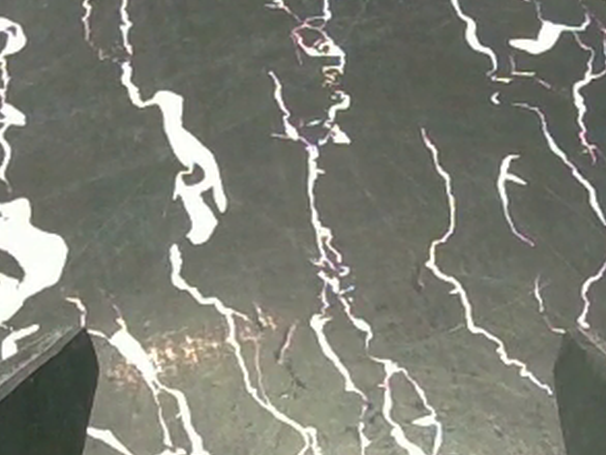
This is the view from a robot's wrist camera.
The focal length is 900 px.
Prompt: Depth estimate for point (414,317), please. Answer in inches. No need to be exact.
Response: About 9 in from the camera.

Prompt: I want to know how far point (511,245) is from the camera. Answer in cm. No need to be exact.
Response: Point (511,245) sits about 23 cm away.

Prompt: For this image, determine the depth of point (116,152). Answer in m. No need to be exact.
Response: Approximately 0.26 m.

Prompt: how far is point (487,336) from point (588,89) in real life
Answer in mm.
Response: Estimated: 80 mm.

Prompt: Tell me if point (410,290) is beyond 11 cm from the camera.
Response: yep

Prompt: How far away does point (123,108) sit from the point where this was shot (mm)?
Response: It's about 264 mm away.

